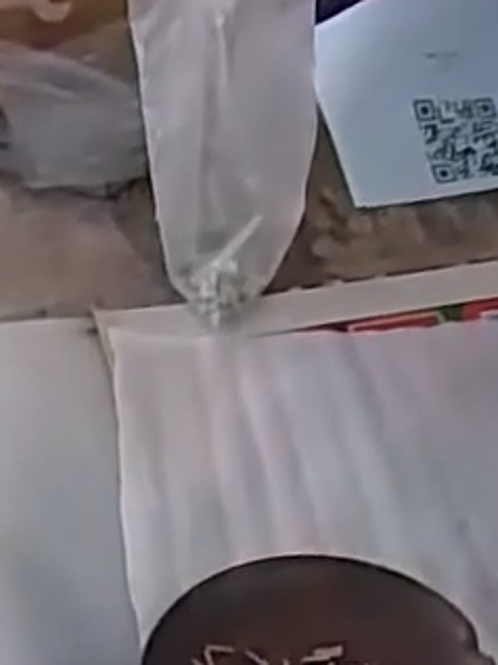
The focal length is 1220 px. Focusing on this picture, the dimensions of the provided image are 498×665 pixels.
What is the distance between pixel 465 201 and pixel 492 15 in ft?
0.465

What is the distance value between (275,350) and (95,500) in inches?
5.50

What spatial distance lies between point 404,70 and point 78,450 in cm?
37.4

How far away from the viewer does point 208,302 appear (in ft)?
2.005

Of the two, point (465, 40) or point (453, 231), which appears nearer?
point (453, 231)

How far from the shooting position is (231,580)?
1.447ft

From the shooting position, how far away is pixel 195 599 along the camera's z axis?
432 millimetres

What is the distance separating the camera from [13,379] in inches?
22.26

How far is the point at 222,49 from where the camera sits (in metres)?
0.581

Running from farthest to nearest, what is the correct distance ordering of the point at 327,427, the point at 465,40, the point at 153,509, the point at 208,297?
the point at 465,40, the point at 208,297, the point at 327,427, the point at 153,509

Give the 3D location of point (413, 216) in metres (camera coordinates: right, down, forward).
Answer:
(0.095, -0.067, 0.708)

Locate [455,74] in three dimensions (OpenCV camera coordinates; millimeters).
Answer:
(129, -162, 772)

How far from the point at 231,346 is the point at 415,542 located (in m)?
0.155

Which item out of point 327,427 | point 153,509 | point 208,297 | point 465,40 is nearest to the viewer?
point 153,509

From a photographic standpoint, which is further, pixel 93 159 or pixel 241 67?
pixel 93 159

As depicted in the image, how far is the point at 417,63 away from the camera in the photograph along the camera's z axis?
0.763 m

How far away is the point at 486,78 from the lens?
782 mm

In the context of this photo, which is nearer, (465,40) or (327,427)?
(327,427)

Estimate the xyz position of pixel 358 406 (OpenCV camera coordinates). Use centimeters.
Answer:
(5.0, 3.4, 55.4)

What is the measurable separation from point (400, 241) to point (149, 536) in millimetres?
277

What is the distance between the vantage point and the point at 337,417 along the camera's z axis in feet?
1.791

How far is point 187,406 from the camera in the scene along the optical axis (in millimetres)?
549

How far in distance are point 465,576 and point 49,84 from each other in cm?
39.2
